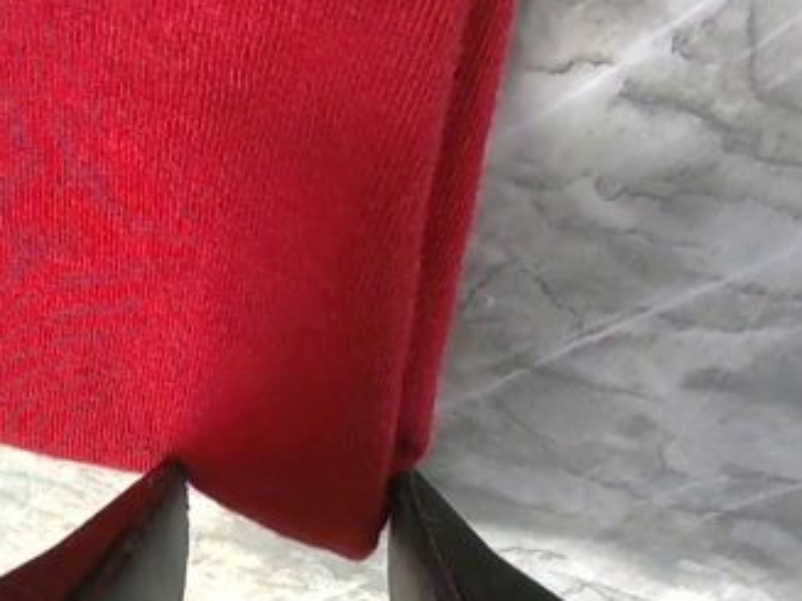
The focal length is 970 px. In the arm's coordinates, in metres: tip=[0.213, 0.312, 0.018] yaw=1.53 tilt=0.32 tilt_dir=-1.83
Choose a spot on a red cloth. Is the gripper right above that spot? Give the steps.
Red cloth: at (30, 116)
Going straight down, the gripper lands at: (284, 487)
Gap right in the picture ≈ -0.030 m
Gap up in the picture ≈ 0.060 m
Picture right, in the arm's axes = (cos(yaw), sin(yaw)) = (cos(1.53), sin(1.53)) = (0.041, 0.999)
Picture up, in the arm's axes = (-sin(yaw), cos(yaw)) = (-0.999, 0.041)
Move = gap right · picture right + gap up · picture up = -0.030 · (0.041, 0.999) + 0.060 · (-0.999, 0.041) = (-0.061, -0.028) m
New position = tip + move = (0.213, 0.312) + (-0.061, -0.028) = (0.152, 0.284) m
Length of the move = √((-0.061)² + (-0.028)²) = 0.067 m
Lined up (within 0.02 m)? 0.067 ≥ 0.02, so no
